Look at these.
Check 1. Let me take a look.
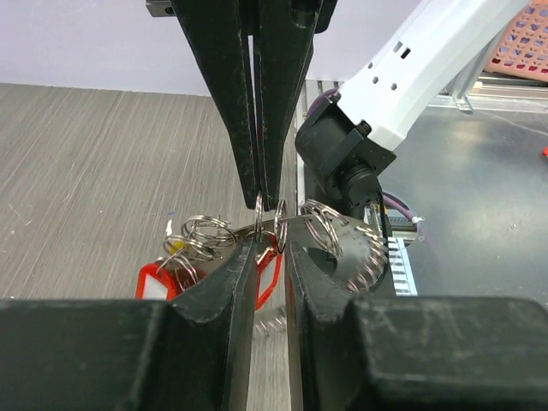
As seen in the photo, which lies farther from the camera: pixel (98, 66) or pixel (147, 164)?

pixel (98, 66)

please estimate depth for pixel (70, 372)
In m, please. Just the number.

0.030

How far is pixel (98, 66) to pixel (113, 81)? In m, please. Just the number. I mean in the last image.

0.044

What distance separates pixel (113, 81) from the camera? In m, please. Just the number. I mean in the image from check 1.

0.594

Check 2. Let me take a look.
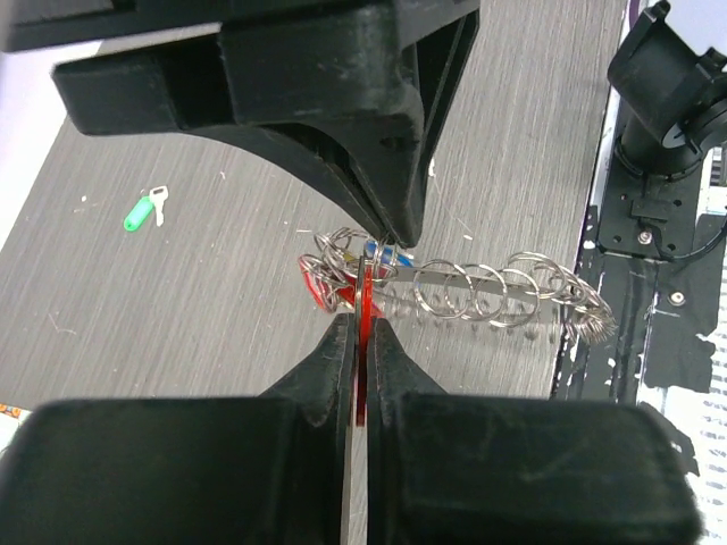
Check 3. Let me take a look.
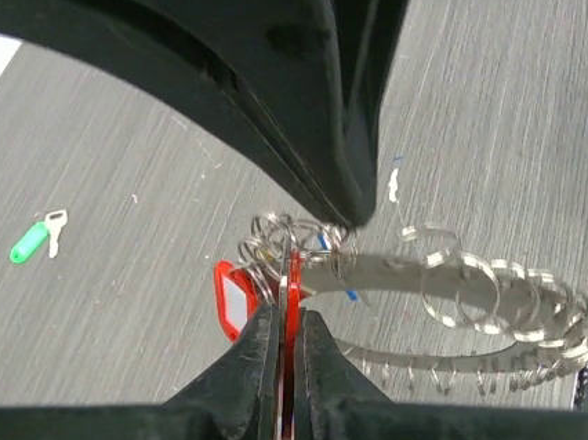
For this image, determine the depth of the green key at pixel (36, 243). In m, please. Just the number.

0.532

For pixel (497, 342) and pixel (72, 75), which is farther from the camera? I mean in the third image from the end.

pixel (72, 75)

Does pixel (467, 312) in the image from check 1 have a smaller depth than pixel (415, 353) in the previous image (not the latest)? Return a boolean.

true

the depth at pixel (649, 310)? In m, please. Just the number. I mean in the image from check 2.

0.359

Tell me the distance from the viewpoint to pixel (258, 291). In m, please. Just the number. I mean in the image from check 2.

0.469

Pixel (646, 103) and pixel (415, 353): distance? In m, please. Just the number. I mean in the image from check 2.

0.259

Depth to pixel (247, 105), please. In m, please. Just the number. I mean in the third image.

0.091

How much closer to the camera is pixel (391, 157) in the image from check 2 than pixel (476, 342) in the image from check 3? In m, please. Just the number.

0.260

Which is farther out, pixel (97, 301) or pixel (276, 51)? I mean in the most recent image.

pixel (97, 301)

